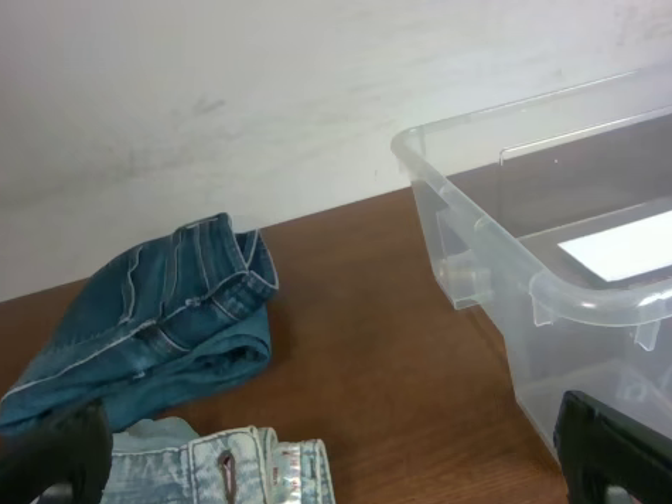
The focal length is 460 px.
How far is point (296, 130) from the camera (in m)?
0.58
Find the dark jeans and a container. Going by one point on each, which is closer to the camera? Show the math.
Dark jeans: pixel (160, 340), depth: about 35.5 cm
Container: pixel (541, 170), depth: about 41.6 cm
Depths: 35.5 < 41.6
Closer: dark jeans
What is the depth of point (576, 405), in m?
0.09
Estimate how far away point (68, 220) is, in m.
0.58
